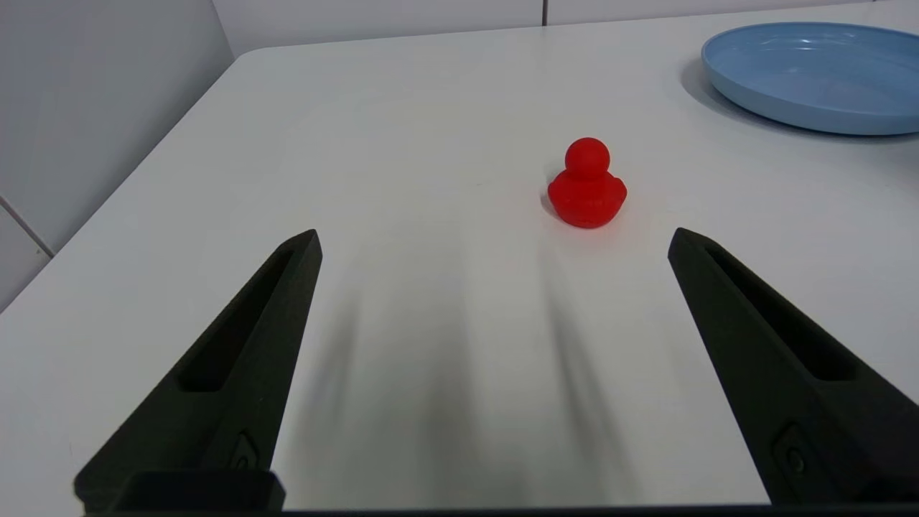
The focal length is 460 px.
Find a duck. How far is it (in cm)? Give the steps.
Pixel: (587, 185)
Opposite edges: (570, 224), (608, 151)
Apparent size = sqrt((608 - 570)^2 + (224 - 151)^2) = 82 px
True size ≈ 4.9 cm
Depth = focal length * true size / apparent size = 460 * 4.9 / 82 = 27.5 cm
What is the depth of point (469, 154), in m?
0.352
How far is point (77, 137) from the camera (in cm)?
32.6
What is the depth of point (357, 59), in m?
0.524
